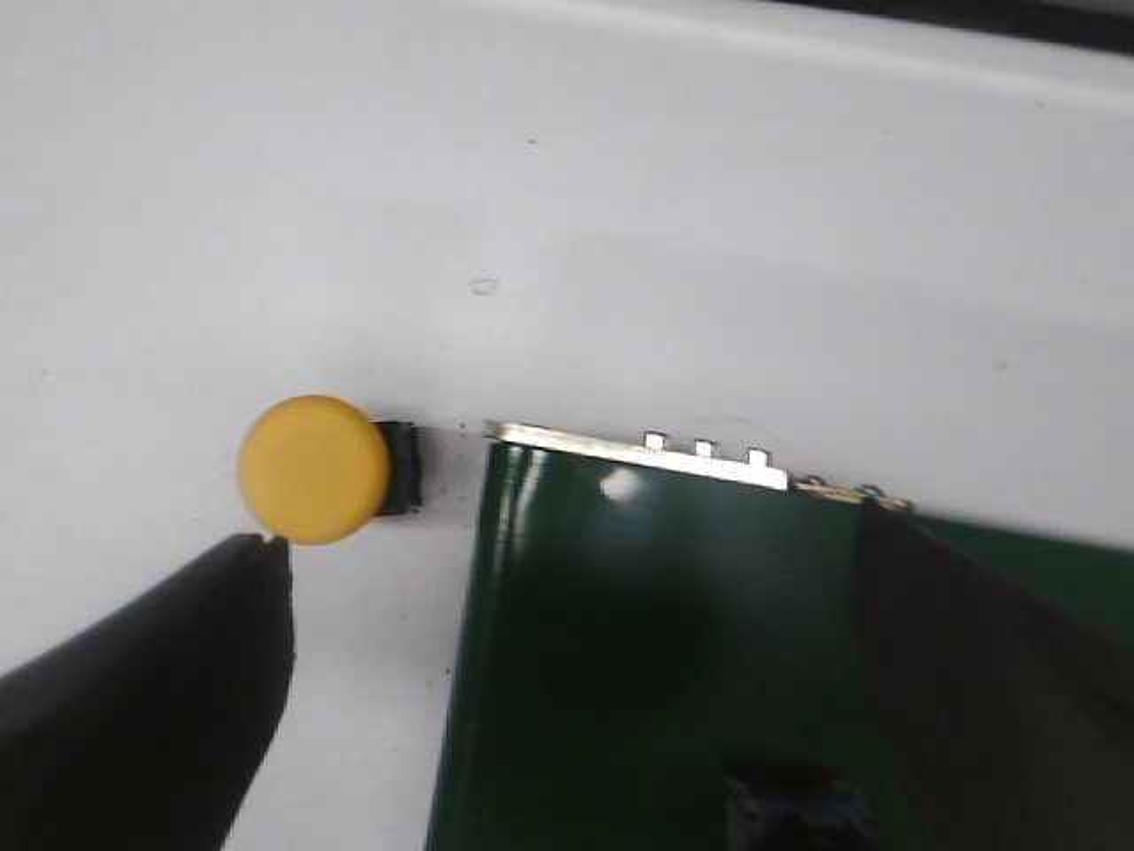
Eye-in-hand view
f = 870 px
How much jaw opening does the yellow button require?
0.038 m, roughly.

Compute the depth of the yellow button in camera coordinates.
Roughly 0.223 m from the viewpoint.

